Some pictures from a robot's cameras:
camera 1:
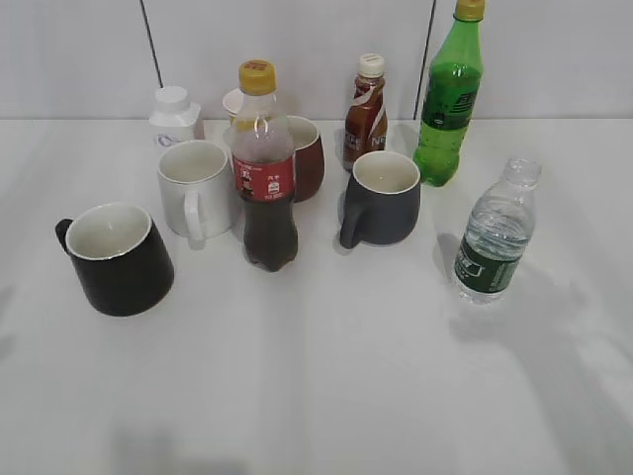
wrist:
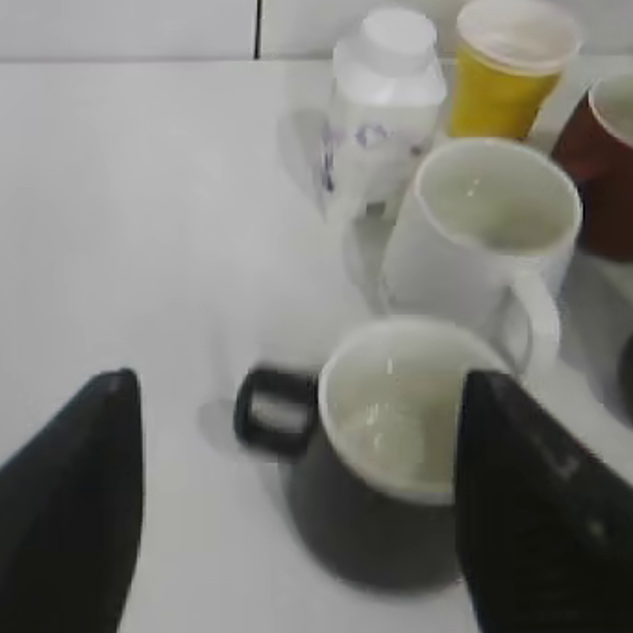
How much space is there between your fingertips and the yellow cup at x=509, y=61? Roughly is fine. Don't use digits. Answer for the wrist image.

seventeen inches

